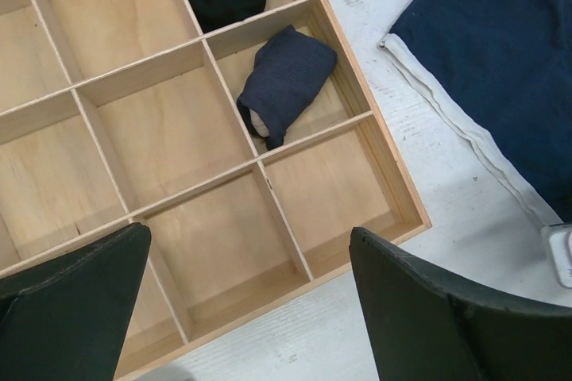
The wooden compartment tray @ (21,190) within 0.1 m of the fingers' ends? (yes/no)
no

